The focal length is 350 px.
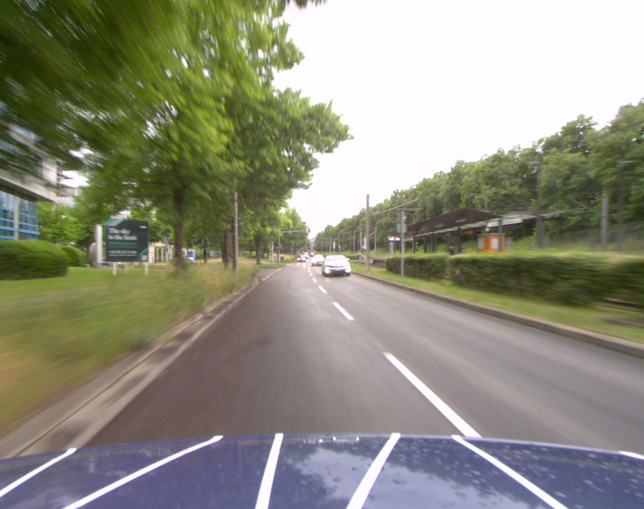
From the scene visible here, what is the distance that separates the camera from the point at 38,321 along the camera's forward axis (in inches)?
165

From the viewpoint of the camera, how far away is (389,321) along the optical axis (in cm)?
854

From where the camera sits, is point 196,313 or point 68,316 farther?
point 196,313

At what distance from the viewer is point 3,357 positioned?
353cm

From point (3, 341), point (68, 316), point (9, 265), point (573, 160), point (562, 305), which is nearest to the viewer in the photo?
point (3, 341)

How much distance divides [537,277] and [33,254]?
21.2 metres

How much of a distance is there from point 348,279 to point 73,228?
139ft

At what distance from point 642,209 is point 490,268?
125 ft

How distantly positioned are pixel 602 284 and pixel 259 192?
989cm

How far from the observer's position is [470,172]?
2893 inches

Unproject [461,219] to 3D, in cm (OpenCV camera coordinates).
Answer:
(968, -244, 2617)

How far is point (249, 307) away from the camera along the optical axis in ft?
37.0

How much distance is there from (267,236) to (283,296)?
3154 centimetres

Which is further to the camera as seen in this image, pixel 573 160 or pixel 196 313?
pixel 573 160

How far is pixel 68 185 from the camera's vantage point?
3.78 metres

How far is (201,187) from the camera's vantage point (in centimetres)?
965

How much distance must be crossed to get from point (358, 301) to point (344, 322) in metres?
3.71

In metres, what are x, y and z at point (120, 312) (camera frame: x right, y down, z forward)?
(-3.55, 1.02, 5.64)

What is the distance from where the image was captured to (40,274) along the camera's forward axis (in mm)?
16399

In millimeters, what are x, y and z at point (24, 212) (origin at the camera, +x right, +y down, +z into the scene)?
(-27000, -3789, 28196)

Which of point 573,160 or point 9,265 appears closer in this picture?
point 9,265

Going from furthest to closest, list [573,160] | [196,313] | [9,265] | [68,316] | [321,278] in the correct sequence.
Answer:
[573,160] → [321,278] → [9,265] → [196,313] → [68,316]

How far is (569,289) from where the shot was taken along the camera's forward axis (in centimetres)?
922
